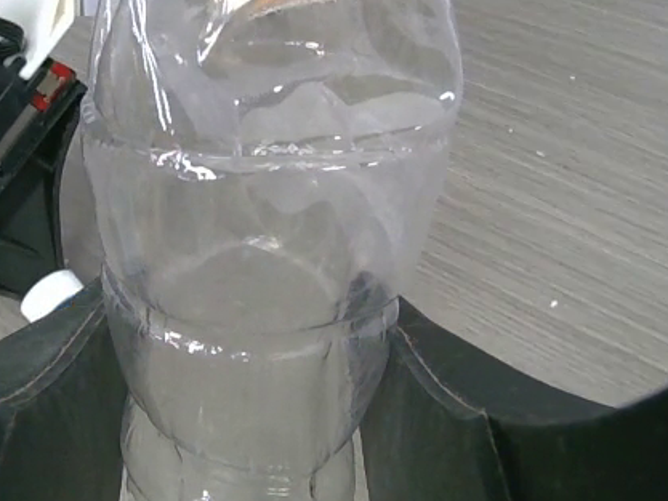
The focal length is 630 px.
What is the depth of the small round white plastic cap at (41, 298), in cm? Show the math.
Real size: about 2.9 cm
Endpoints: (23, 313), (74, 274)
Size in pixels = sqrt((74 - 23)^2 + (313 - 274)^2) = 64 px
Depth = focal length * real size / size in pixels = 630 * 2.9 / 64 = 28.5 cm
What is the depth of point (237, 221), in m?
0.096
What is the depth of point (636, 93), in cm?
35.5
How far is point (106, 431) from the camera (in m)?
0.114
